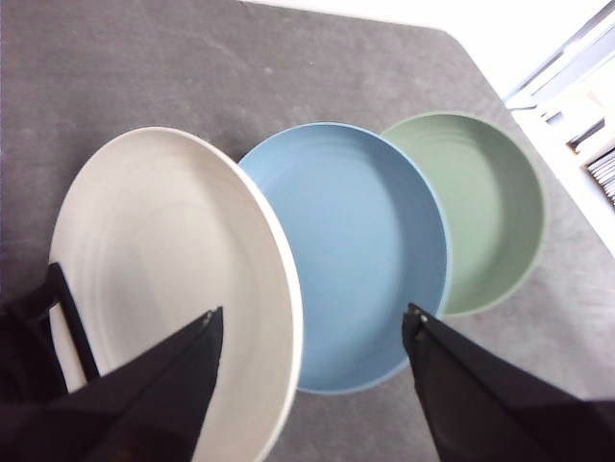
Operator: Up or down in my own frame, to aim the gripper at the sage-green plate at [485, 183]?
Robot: Shift down.
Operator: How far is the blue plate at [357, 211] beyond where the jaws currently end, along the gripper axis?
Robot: 20.7cm from the fingertips.
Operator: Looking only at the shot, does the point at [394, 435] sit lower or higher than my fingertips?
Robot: In the shot, the point at [394, 435] appears lower than the fingertips.
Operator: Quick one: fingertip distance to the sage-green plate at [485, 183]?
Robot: Around 34.0cm to the sage-green plate at [485, 183].
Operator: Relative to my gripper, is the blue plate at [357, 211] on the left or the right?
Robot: The blue plate at [357, 211]? right.
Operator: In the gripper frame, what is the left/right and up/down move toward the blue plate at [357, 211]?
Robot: It's 3.3cm to the right and 3.2cm down in the gripper's frame.
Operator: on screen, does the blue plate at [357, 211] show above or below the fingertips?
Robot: In the photo, the blue plate at [357, 211] is above the fingertips.
